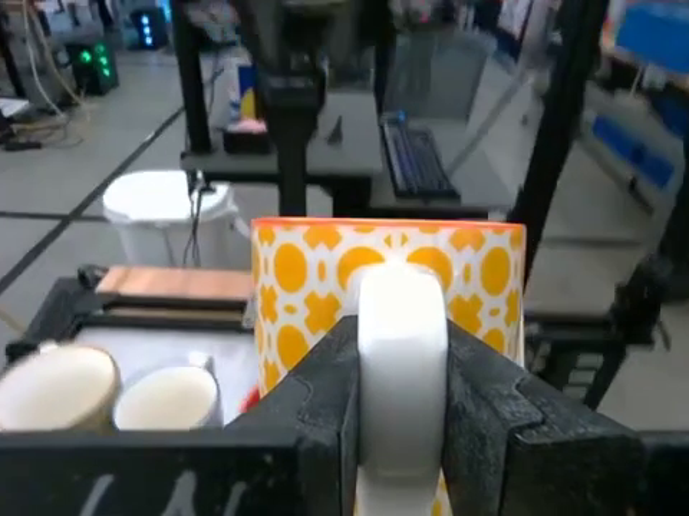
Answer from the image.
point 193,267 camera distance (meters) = 1.84
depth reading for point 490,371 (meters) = 0.07
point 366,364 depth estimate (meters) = 0.08
